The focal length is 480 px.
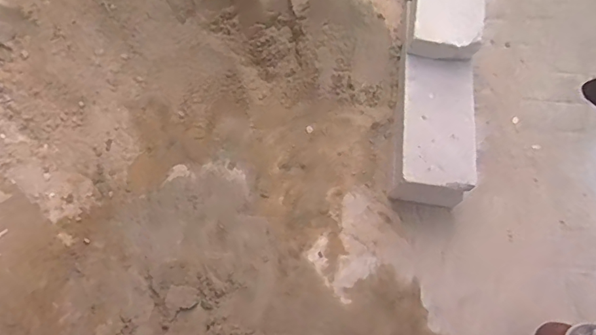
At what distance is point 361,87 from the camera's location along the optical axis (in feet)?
4.680

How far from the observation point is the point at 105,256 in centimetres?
126.5

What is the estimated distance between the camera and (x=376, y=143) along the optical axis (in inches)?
54.54

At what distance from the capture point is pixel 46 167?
1.289 metres

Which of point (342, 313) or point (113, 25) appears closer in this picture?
point (342, 313)

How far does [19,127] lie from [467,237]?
1.229m

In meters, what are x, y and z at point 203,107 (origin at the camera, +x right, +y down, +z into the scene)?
(-0.285, -0.180, 1.466)

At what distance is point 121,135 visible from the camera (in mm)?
1378

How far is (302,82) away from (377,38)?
25.8 centimetres

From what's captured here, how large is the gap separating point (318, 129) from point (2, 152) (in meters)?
0.840

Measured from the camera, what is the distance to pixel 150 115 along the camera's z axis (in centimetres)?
143.5

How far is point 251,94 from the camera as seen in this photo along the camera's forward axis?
147.9 centimetres

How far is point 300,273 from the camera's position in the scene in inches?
49.34

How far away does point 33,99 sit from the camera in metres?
1.327

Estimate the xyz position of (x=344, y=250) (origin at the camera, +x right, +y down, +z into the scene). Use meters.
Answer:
(0.124, 0.222, 1.267)

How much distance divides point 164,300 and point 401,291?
2.015ft

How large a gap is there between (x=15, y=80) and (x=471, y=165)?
4.043ft

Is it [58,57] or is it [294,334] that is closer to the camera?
[294,334]

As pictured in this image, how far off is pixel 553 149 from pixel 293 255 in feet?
2.621

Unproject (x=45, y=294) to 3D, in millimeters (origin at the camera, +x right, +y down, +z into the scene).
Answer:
(-625, 317, 1201)
